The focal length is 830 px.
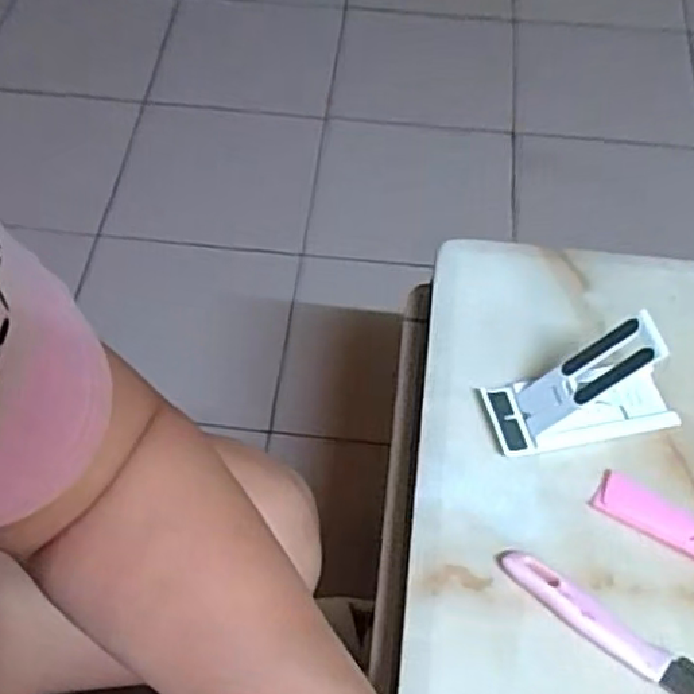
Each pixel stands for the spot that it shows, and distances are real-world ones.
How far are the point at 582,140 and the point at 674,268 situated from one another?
0.834m

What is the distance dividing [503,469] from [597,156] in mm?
1015

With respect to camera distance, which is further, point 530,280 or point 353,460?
point 353,460

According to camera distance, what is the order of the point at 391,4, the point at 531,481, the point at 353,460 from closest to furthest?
the point at 531,481 < the point at 353,460 < the point at 391,4

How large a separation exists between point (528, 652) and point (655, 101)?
4.036 ft

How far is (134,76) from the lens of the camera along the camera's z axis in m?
1.467

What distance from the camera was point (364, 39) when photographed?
154.4 cm

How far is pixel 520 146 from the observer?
1.410m

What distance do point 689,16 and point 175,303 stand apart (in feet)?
3.470

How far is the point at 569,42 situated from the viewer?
5.120 ft

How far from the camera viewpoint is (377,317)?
1107mm

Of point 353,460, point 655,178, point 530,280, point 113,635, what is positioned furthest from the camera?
point 655,178

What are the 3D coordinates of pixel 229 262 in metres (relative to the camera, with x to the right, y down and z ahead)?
(-0.165, -0.115, 1.174)

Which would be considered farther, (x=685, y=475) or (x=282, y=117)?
(x=282, y=117)

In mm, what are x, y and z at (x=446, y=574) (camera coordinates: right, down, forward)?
(58, 133, 475)

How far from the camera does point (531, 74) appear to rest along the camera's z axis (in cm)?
157.8

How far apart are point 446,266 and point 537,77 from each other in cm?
107.2

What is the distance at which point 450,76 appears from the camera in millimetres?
1477

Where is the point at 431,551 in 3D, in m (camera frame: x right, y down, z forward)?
(0.050, 0.122, 0.483)

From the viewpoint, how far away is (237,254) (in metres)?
1.184

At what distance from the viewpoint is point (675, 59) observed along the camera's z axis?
152.4 centimetres

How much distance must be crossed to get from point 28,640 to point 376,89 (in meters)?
1.222
